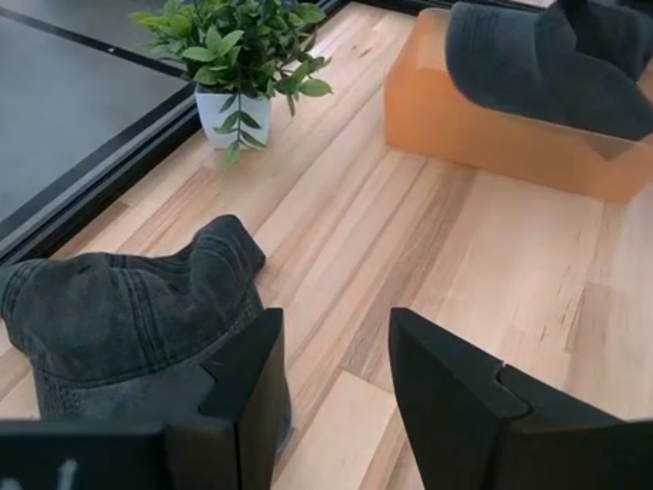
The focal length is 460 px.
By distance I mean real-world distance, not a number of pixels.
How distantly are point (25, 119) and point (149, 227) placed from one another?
1953 mm

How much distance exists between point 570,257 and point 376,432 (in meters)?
0.23

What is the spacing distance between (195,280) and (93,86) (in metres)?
2.17

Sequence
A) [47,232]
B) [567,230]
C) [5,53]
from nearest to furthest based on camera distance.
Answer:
[47,232], [567,230], [5,53]

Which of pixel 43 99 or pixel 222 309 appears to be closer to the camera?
pixel 222 309

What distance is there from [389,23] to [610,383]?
1.755 ft

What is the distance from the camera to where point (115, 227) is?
38.6 cm

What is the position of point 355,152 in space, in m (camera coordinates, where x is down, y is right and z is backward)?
(-0.093, 0.028, -0.468)

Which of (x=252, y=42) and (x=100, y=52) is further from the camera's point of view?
(x=100, y=52)

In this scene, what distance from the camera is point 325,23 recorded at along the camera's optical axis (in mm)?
648

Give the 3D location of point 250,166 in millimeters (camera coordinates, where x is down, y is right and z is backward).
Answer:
(-76, -74, -448)

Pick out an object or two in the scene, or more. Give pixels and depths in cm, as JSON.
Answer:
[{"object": "bin", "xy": [507, 133], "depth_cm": 41.5}]

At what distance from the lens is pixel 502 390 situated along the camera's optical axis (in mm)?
67

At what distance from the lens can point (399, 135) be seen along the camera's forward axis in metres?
0.46

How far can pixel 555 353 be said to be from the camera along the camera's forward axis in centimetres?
33.5

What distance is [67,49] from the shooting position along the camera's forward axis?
7.418 feet

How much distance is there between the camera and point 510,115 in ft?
1.32

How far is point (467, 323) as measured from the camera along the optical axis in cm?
34.6
